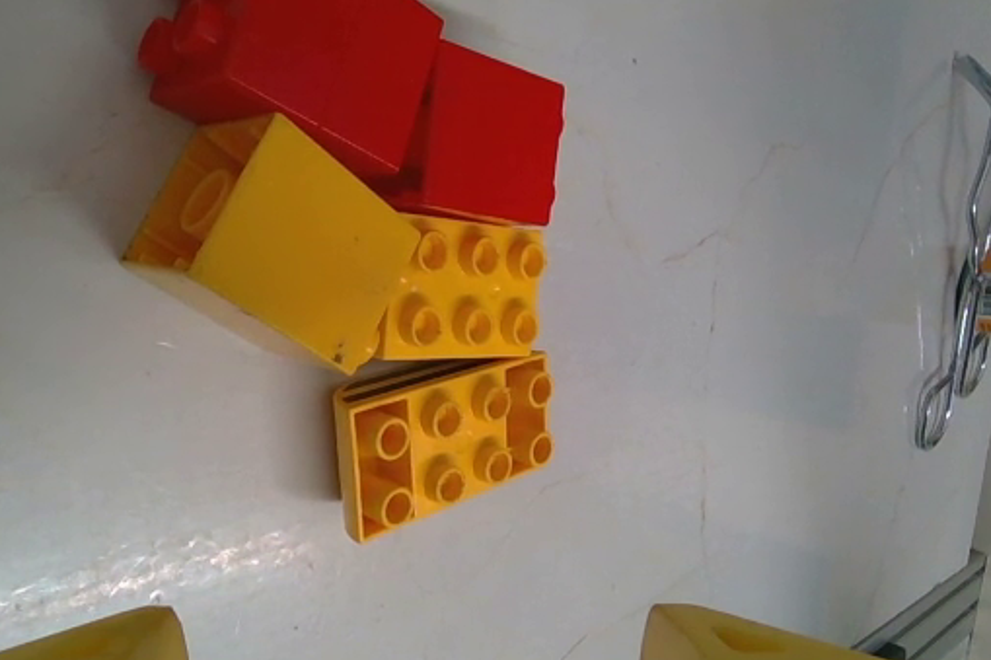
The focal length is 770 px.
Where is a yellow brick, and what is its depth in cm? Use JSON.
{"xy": [466, 302], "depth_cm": 17.6}
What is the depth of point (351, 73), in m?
0.13
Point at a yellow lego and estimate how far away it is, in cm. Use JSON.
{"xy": [257, 217], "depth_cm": 12.6}
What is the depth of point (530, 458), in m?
0.19
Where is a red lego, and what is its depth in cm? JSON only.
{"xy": [289, 26], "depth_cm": 12.4}
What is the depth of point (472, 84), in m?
0.15
